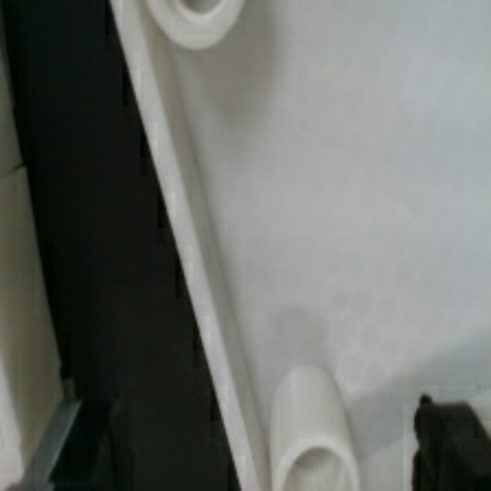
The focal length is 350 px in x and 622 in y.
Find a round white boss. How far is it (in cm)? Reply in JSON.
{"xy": [307, 439], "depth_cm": 12.3}
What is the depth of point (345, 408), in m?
0.150
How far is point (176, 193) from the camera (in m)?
0.105
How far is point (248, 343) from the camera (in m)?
0.143
